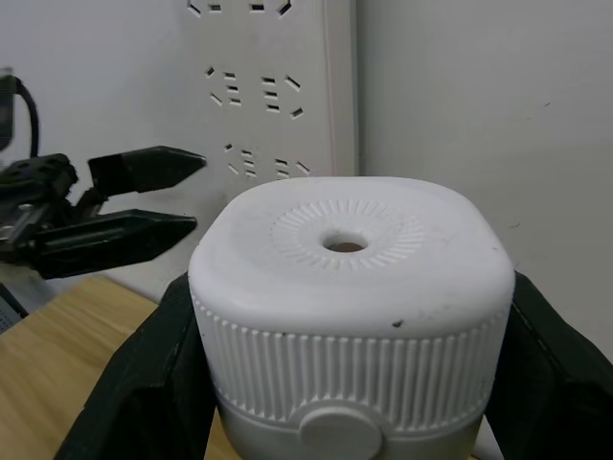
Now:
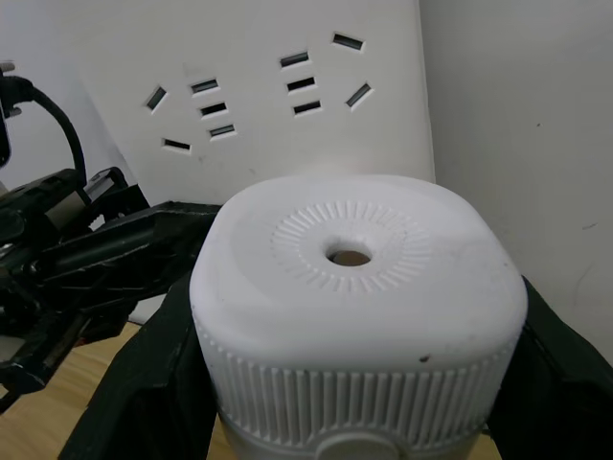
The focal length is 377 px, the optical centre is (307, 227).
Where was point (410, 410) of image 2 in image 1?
on the gripper
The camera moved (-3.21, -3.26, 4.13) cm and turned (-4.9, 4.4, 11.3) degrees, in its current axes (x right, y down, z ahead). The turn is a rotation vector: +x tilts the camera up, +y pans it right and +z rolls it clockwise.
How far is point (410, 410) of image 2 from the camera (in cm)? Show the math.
In image 1: it moves with the camera, so can't triangulate
Estimated depth ≈ 5.9 cm
